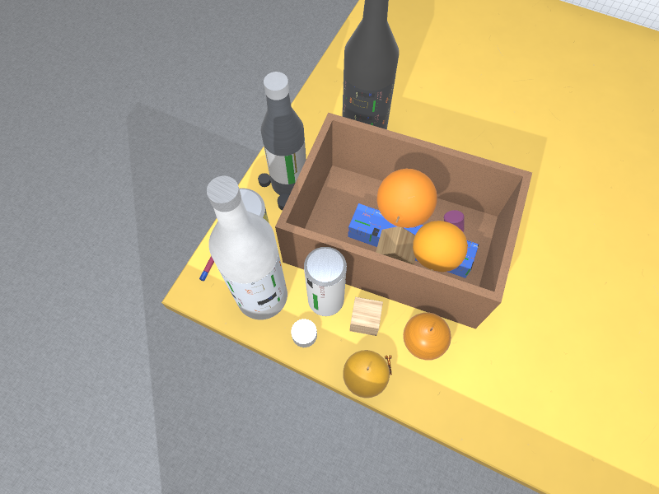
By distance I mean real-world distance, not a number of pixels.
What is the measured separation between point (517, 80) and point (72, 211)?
52.04 inches

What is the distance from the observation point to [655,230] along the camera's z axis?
793mm

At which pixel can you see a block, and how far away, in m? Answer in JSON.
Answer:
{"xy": [366, 316], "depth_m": 0.695}

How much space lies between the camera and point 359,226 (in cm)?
75.3

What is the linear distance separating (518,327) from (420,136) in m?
0.356

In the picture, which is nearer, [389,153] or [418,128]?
[389,153]

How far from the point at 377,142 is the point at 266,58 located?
1.237 meters

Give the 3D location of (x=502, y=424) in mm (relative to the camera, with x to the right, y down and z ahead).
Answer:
(230, 236, 674)

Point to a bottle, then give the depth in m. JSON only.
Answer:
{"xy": [245, 253], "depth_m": 0.548}

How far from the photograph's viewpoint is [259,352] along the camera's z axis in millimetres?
730

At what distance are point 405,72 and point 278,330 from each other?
1.741ft

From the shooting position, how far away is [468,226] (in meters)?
0.793

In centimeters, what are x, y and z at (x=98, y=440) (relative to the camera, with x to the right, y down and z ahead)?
(-58.8, 49.2, 128.8)

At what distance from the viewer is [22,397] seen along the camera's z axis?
133.2cm

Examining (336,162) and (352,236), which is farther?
(336,162)

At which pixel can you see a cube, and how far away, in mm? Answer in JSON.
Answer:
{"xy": [397, 244], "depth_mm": 683}

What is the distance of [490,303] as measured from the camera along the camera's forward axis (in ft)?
2.073

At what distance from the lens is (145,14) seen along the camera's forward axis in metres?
1.918

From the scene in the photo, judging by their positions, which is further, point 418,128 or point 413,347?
point 418,128

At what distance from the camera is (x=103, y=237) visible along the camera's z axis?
1.527 metres
